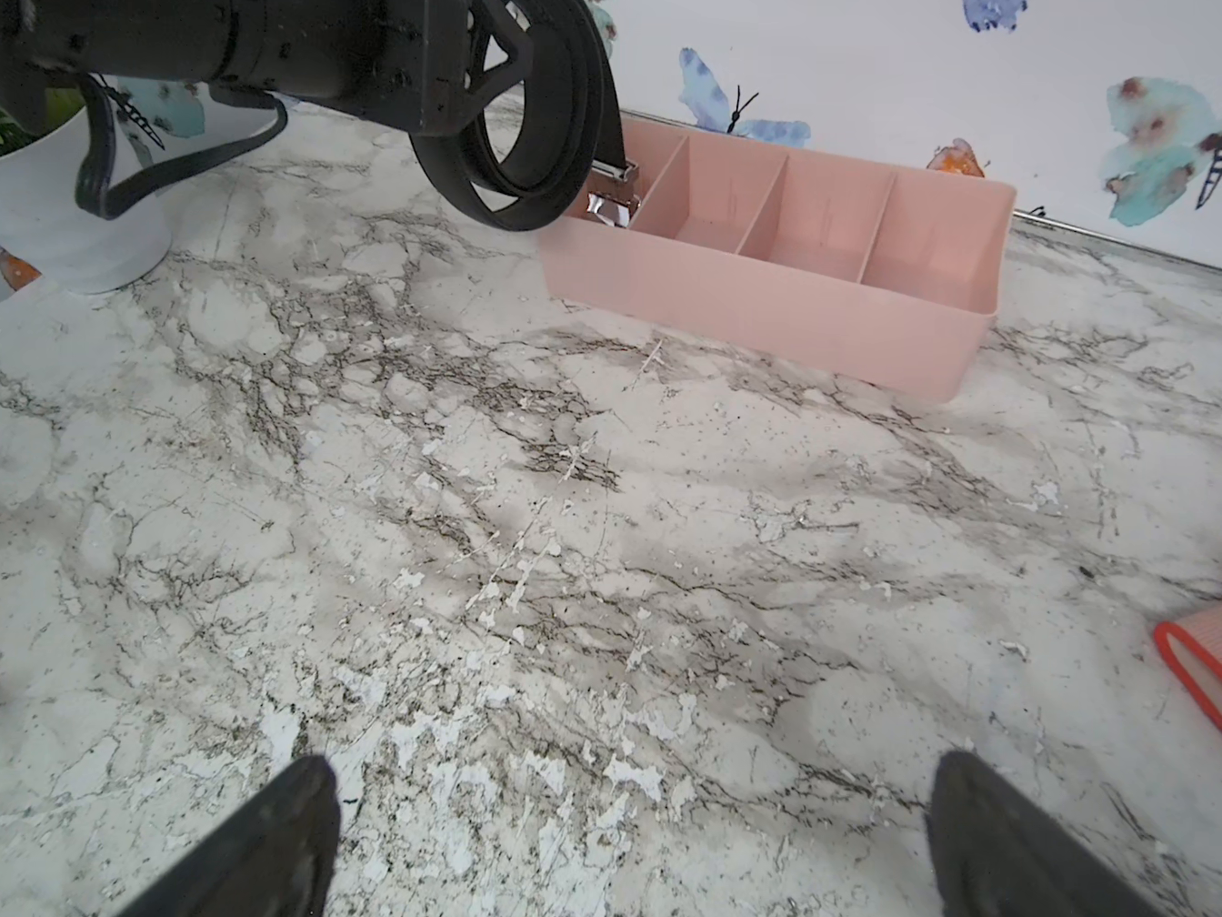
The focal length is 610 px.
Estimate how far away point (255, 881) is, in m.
0.077
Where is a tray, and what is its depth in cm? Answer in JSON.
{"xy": [786, 235], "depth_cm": 45.0}
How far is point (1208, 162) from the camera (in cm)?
40.8
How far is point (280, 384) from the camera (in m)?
0.430
